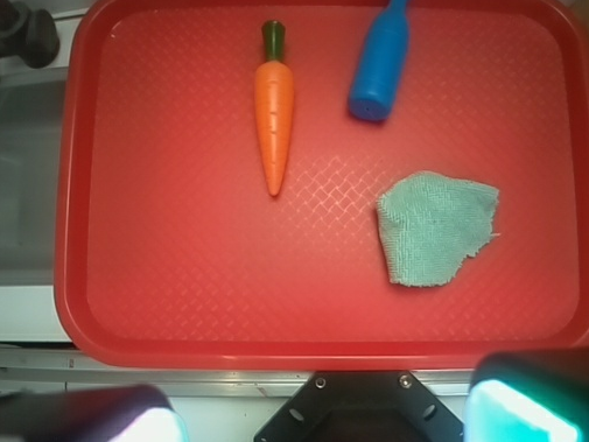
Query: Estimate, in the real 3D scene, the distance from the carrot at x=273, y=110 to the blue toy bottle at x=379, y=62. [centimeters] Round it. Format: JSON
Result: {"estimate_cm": 9}
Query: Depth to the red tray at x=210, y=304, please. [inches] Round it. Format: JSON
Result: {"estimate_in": 12}
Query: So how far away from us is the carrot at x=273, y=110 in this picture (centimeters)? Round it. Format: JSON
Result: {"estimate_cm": 28}
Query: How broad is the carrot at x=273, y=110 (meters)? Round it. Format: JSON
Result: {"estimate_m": 0.03}
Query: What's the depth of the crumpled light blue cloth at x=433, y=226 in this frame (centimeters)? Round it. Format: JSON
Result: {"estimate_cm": 29}
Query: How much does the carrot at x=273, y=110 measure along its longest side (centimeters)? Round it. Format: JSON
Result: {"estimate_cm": 14}
